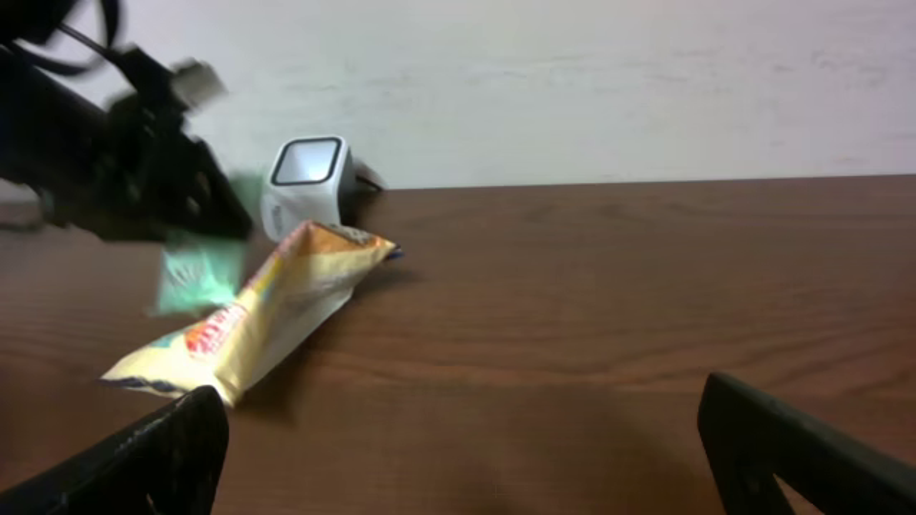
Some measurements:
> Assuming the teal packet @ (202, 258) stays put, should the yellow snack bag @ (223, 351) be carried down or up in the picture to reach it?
up
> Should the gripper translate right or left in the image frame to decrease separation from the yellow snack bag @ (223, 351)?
left
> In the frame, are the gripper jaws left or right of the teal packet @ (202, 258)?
right
